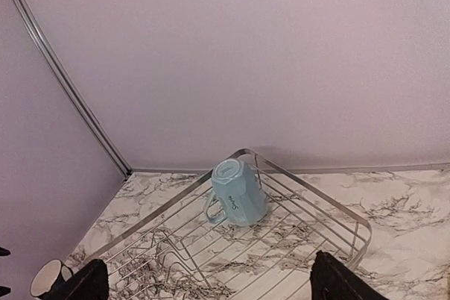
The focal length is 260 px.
If this photo were mirrored horizontally, on which side of the mug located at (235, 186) would the gripper appear, left or right?
right
Judging by the camera image, is 'the gripper is not to the right of the mug' true or false?
true
